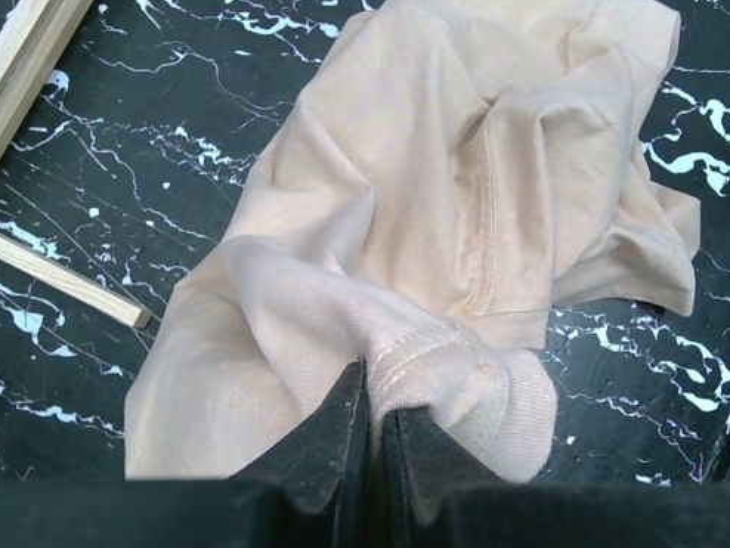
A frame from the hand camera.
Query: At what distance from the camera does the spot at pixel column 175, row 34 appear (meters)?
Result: I'd say 0.397 meters.
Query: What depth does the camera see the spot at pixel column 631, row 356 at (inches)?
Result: 15.3 inches from the camera.
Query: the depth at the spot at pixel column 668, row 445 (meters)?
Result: The camera is 0.383 meters from the spot at pixel column 668, row 445.
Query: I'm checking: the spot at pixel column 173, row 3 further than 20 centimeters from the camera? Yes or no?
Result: yes
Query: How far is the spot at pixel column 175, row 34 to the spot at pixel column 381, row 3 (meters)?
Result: Just about 0.141 meters.
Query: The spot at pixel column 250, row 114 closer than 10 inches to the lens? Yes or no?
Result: no
